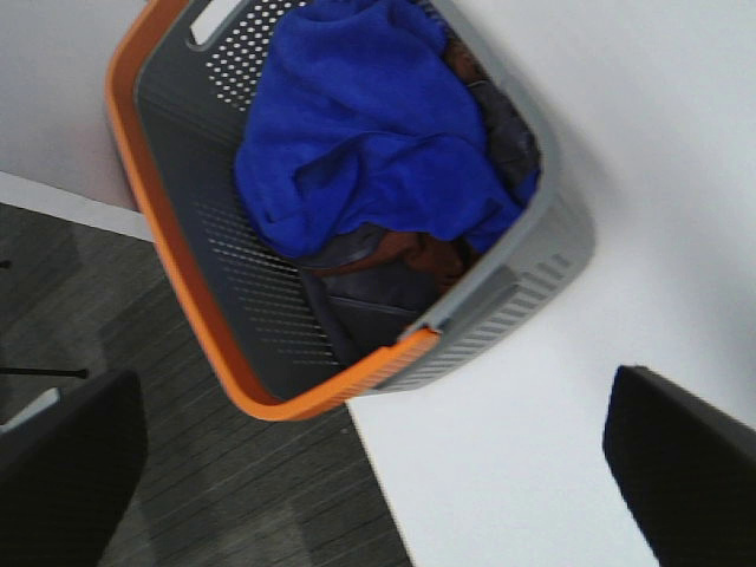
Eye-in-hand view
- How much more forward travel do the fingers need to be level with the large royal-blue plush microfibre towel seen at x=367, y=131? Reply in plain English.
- Measured along the approach axis, the fingertips are short of the large royal-blue plush microfibre towel seen at x=367, y=131 by 0.390 m.
